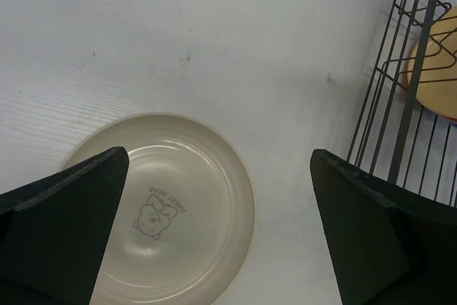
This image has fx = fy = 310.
Turn this photo upside down. Is the gripper then to the left or right of the bear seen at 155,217?
A: right
B: left
B

If arms enter from the left and right edges of the photo and the nearer arm always does the grasp, should the left arm take the plate seen at 454,81?
A: yes
B: no
B

If you pull the plate seen at 454,81 toward the centre of the photo, on which side of it are you, right or left?
A: left
B: right
A

If this image were displayed mirrored, would the part of the rack seen at 385,132 show up on the left or right half?
A: right
B: left
B

The bear would vanish from the frame earliest under a pan in which direction, right or left?
A: right
B: left
A

